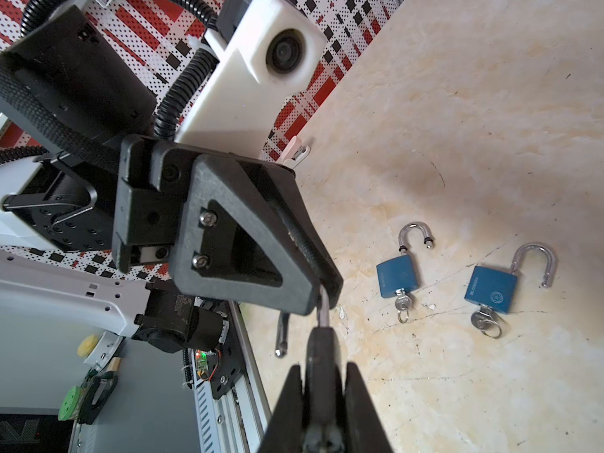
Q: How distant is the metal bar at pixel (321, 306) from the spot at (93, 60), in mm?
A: Approximately 176 mm.
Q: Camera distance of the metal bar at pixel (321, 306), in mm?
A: About 108 mm.
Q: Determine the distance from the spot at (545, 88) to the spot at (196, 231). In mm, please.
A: Around 419 mm.
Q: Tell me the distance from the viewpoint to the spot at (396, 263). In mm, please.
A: Looks like 331 mm.
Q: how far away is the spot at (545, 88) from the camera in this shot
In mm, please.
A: It's 316 mm away.
